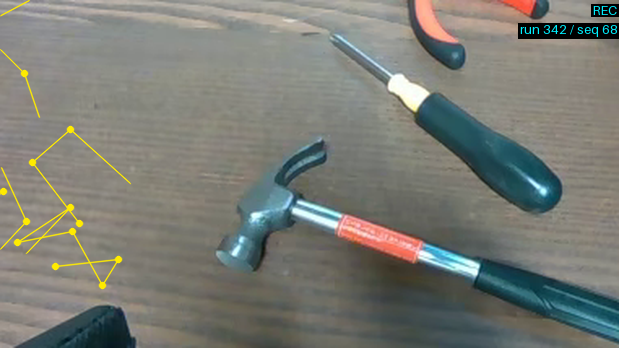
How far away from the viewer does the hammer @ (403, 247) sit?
21 centimeters
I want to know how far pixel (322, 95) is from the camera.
27 centimeters
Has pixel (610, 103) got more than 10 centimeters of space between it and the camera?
yes
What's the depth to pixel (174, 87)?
28 centimeters
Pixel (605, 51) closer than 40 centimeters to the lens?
yes
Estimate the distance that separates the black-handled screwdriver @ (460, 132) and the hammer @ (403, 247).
6 centimeters
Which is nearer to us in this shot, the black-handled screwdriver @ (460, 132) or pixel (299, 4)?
the black-handled screwdriver @ (460, 132)
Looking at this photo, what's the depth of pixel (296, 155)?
24 centimeters
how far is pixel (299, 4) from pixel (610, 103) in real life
18 centimeters
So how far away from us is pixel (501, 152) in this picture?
22 centimeters
